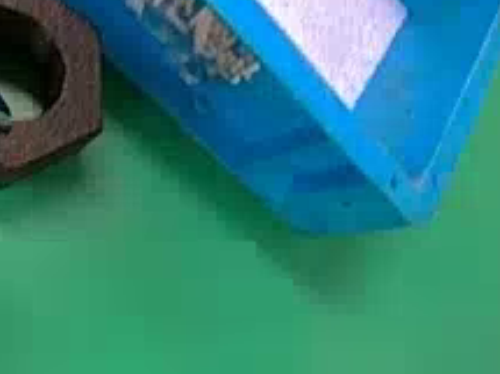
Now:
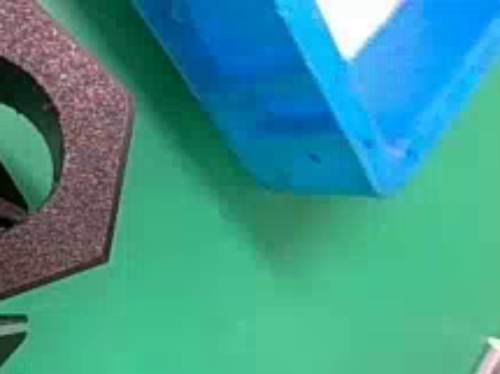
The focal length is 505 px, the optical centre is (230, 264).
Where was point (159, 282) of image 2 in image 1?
[231, 338]
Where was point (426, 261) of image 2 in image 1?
[471, 265]
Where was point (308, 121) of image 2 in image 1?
[333, 175]
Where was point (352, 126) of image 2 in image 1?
[373, 173]
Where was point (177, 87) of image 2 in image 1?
[213, 167]
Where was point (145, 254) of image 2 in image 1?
[214, 316]
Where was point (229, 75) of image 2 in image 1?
[255, 149]
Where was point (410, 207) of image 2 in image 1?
[443, 219]
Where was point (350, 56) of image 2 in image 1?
[355, 101]
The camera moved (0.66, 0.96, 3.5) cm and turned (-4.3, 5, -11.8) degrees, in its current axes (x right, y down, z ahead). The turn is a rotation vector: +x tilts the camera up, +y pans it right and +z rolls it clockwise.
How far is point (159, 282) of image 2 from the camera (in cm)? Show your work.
Same point in image 1: (231, 338)
Lens distortion: small
Corrected for the turn = (231, 338) rotated by (4.3, -5, 11.8) degrees = (176, 294)
Disparity in x = 176 - 159 = 17 px
Pixels from centre = 176 - 230 = -54 px
Depth = (focal length · move right - pixels from centre · move ahead) / disparity = (505 · 0.66 - (-54) · 3.5) / 17 = (333.3 - (-189)) / 17 = 522.3 / 17 = 30.7 cm
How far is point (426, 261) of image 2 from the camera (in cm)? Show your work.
Same point in image 1: (471, 265)
Lens distortion: small
Corrected for the turn = (471, 265) rotated by (4.3, -5, 11.8) degrees = (418, 271)
Disparity in y = 271 - 261 = 10 px
Pixels from centre = 271 - 264 = 7 px
Depth = (focal length · move down - pixels from centre · move ahead) / disparity = (505 · 0.96 - 7 · 3.5) / 10 = (484.8 - 24.5) / 10 = 460.3 / 10 = 46.0 cm
